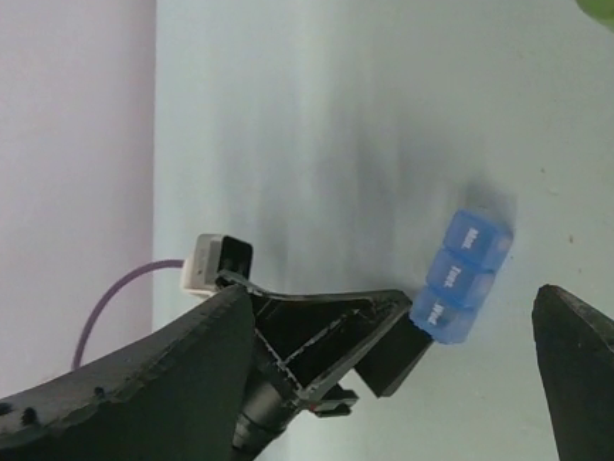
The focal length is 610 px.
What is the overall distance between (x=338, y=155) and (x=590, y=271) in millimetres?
261

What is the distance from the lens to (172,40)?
851 mm

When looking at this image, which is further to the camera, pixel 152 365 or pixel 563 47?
pixel 563 47

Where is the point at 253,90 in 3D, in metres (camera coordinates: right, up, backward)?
(-0.055, 0.151, -0.673)

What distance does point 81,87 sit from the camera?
87.6 centimetres

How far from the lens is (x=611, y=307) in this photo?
1.090 feet

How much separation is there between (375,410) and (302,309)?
0.538 feet

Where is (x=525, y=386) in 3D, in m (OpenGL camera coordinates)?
(0.140, -0.101, -0.377)

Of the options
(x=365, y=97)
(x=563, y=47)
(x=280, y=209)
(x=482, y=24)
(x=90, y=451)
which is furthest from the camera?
(x=280, y=209)

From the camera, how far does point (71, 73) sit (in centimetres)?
87.1

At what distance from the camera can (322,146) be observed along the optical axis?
566 mm

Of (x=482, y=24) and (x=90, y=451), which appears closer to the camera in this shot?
(x=90, y=451)

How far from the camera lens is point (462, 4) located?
438mm

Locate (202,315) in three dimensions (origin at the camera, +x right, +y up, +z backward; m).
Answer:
(-0.020, -0.017, -0.126)

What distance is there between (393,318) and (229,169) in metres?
0.39

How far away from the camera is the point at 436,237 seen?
0.45m

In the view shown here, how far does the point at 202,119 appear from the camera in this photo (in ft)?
2.50

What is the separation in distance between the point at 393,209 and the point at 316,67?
17.7 centimetres

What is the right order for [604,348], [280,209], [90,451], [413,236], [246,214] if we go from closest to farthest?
[90,451] < [604,348] < [413,236] < [280,209] < [246,214]

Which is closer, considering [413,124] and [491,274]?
[491,274]

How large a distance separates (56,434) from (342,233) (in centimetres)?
46.8

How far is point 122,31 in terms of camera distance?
3.016 ft

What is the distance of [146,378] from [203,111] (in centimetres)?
69.3
